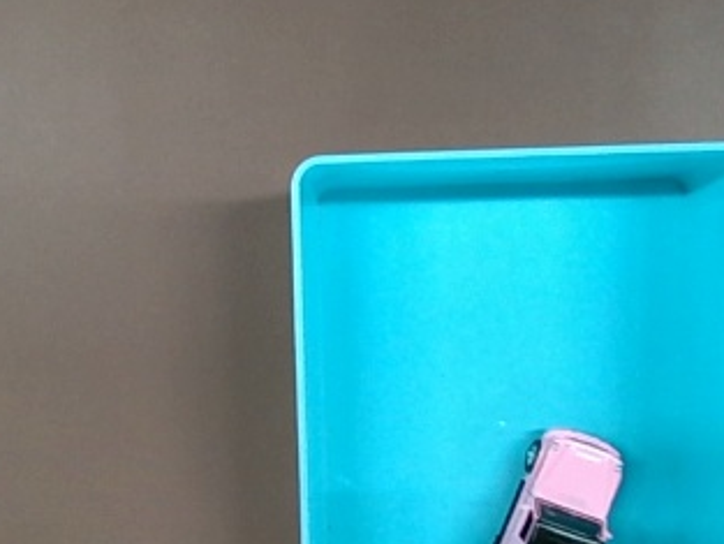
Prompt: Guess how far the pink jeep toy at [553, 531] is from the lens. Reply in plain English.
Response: Seen from the camera, the pink jeep toy at [553, 531] lies at a depth of 0.485 m.

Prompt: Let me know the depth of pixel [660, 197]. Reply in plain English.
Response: In this image, the depth of pixel [660, 197] is roughly 0.521 m.

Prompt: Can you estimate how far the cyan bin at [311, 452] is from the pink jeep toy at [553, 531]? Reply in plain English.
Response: Between the pink jeep toy at [553, 531] and the cyan bin at [311, 452], the distance is 0.143 m.

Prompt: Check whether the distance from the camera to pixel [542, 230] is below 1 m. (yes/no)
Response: Yes.

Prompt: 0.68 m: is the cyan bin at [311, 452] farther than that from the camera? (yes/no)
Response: No.

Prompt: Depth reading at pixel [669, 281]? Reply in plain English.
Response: The z-distance from the camera to pixel [669, 281] is 0.523 m.

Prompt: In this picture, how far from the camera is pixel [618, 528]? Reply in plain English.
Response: Pixel [618, 528] has a depth from the camera of 0.528 m.

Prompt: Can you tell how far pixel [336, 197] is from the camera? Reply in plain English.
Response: The distance from the camera to pixel [336, 197] comes out to 0.516 m.

